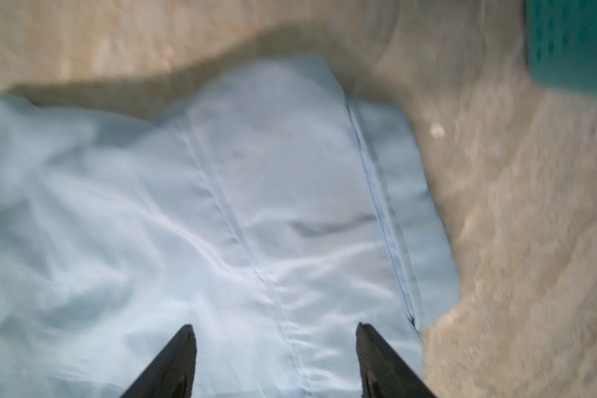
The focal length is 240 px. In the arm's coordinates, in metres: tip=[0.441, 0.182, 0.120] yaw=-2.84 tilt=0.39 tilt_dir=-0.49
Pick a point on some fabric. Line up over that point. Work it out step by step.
Fabric: at (246, 218)
Going straight down, the gripper lands at: (304, 249)
Gap right in the picture ≈ -0.041 m
Gap up in the picture ≈ 0.021 m
Picture right, in the arm's axes = (cos(yaw), sin(yaw)) = (cos(-2.84), sin(-2.84)) = (-0.955, -0.297)
Picture up, in the arm's axes = (-sin(yaw), cos(yaw)) = (0.297, -0.955)
Move = gap right × picture right + gap up × picture up = -0.041 × (-0.955, -0.297) + 0.021 × (0.297, -0.955) = (0.045, -0.008) m
Goal = tip + move = (0.441, 0.182) + (0.045, -0.008) = (0.486, 0.174) m
Distance to move = √(0.045² + (-0.008)²) = 0.046 m
Lined up already (within 0.02 m)? 0.046 ≥ 0.02, so no
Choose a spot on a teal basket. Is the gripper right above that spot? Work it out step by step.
Teal basket: at (556, 40)
Going straight down, the gripper lands at: (304, 249)
Gap right in the picture ≈ 0.119 m
Gap up in the picture ≈ 0.115 m
Picture right, in the arm's axes = (cos(yaw), sin(yaw)) = (cos(-2.84), sin(-2.84)) = (-0.955, -0.297)
Picture up, in the arm's axes = (-sin(yaw), cos(yaw)) = (0.297, -0.955)
Move = gap right × picture right + gap up × picture up = 0.119 × (-0.955, -0.297) + 0.115 × (0.297, -0.955) = (-0.079, -0.145) m
Goal = tip + move = (0.441, 0.182) + (-0.079, -0.145) = (0.362, 0.037) m
Distance to move = √((-0.079)² + (-0.145)²) = 0.165 m
Lined up (within 0.02 m)? 0.165 ≥ 0.02, so no
